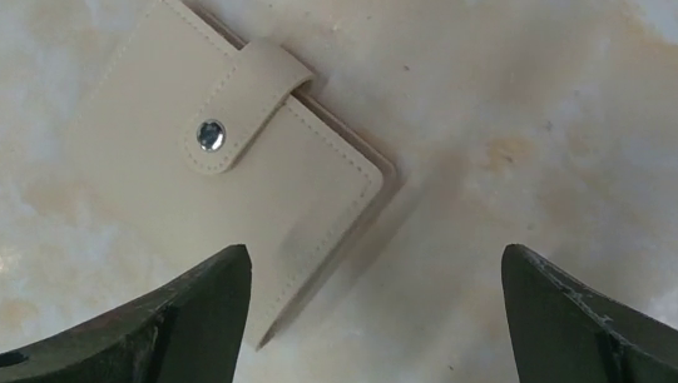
<question>How far from the camera would you say the spot at pixel (473, 20) is?</question>
<answer>Somewhere near 0.163 metres.</answer>
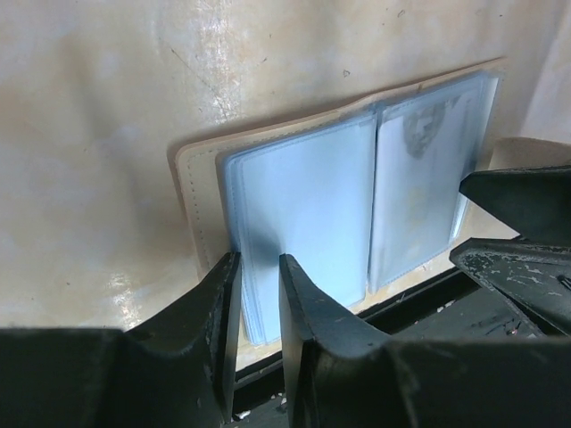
<question>How far from the camera would you say the spot at pixel (504, 295) is?</question>
<answer>Somewhere near 0.160 metres.</answer>
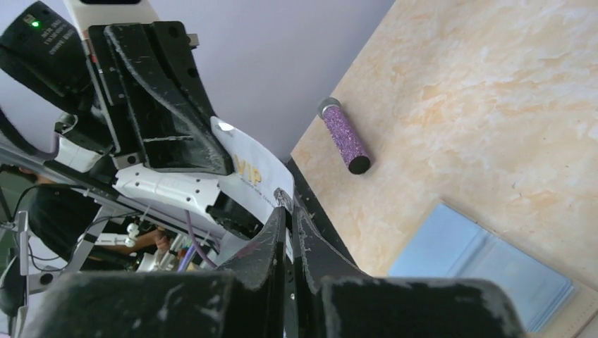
<question>How far from the camera would you say the spot at pixel (417, 110) is?</question>
<answer>Somewhere near 0.437 metres.</answer>
